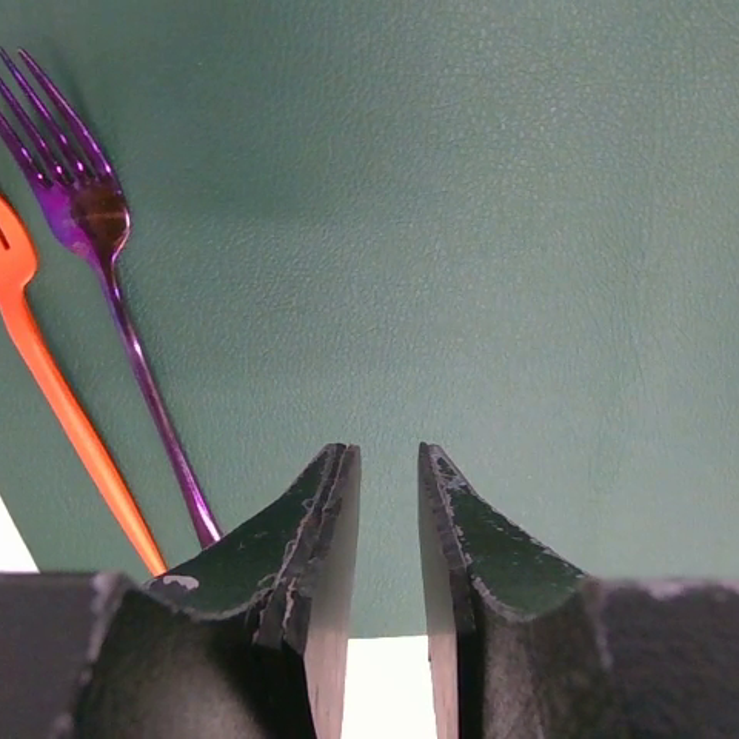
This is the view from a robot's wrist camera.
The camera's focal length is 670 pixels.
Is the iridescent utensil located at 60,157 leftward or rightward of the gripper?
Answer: Left.
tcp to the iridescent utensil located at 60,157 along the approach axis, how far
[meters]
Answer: 0.048 meters.
